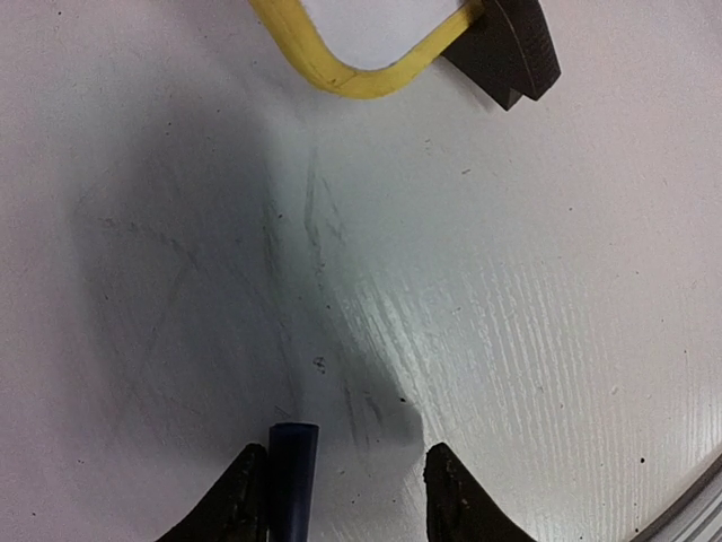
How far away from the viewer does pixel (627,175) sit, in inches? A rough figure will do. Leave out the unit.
4
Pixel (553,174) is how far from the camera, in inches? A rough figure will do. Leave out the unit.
4
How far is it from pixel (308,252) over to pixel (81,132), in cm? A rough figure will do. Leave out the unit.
8
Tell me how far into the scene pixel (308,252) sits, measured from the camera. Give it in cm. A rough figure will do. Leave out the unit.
10
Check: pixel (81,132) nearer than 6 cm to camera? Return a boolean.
false
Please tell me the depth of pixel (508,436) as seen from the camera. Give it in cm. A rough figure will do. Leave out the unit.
10
